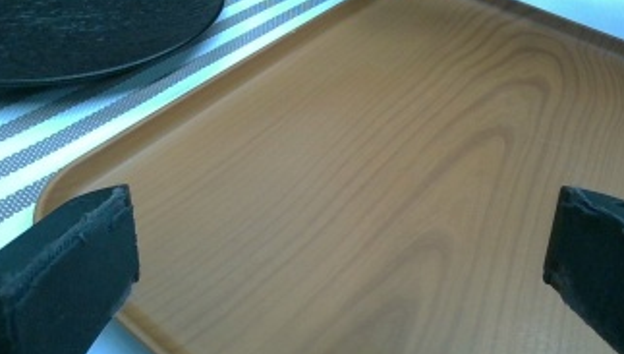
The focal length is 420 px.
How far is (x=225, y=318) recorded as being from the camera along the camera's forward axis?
0.153 meters

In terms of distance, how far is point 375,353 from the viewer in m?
0.152

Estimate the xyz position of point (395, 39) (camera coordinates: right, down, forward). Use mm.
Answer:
(60, -100, 305)

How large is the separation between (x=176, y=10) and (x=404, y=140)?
173 millimetres

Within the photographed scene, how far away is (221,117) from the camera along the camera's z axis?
0.225m

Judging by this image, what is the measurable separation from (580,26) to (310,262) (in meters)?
0.318

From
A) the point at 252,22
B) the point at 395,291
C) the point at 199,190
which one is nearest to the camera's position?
the point at 395,291

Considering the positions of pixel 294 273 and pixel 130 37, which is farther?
pixel 130 37

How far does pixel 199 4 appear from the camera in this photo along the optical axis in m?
0.273

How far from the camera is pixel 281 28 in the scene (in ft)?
0.996

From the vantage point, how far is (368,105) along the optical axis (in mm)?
249

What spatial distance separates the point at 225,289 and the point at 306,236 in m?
0.041

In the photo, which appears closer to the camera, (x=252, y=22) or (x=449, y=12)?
(x=252, y=22)

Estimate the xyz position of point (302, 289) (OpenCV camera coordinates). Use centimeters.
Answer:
(-0.4, 4.4, 16.5)

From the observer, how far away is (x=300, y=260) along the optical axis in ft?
0.568

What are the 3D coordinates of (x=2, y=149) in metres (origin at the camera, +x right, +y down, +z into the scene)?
(-0.146, -0.013, 0.194)

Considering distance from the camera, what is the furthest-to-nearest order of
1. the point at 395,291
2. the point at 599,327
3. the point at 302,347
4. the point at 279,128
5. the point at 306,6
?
the point at 306,6 > the point at 279,128 > the point at 395,291 > the point at 302,347 > the point at 599,327

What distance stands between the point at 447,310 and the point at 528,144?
0.128 metres

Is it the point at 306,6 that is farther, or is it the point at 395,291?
the point at 306,6

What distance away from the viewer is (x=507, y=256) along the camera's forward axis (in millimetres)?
189

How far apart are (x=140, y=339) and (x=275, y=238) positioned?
0.065 m

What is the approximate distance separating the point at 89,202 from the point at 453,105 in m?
0.229

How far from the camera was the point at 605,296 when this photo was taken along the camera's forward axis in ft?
0.249
